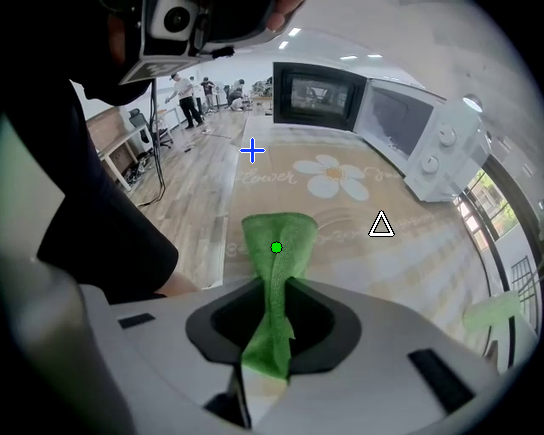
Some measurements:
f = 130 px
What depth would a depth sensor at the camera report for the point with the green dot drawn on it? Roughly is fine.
4 inches
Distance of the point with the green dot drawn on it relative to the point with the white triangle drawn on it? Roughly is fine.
8 inches
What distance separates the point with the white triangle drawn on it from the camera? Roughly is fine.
8 inches
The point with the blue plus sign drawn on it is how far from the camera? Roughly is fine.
13 inches
